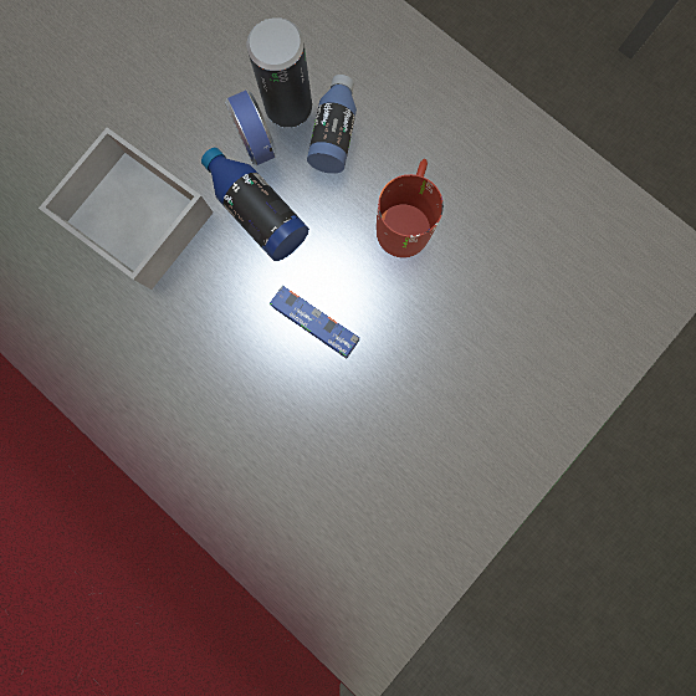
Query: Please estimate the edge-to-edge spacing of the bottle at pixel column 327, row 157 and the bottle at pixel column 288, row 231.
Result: 61 mm
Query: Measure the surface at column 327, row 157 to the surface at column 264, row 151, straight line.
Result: 80 mm
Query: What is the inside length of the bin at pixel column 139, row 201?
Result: 142 mm
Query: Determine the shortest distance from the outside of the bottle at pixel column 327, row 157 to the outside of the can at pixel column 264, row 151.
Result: 40 mm
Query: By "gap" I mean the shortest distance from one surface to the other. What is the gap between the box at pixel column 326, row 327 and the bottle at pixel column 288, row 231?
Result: 35 mm
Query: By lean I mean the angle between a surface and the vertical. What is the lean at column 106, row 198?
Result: 90°
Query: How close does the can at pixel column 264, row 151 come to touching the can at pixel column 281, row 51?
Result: 12 mm
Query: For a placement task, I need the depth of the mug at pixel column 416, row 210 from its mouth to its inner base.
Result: 78 mm
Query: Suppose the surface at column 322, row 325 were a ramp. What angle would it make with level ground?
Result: 0°
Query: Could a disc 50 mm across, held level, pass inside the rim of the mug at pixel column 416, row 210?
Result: yes
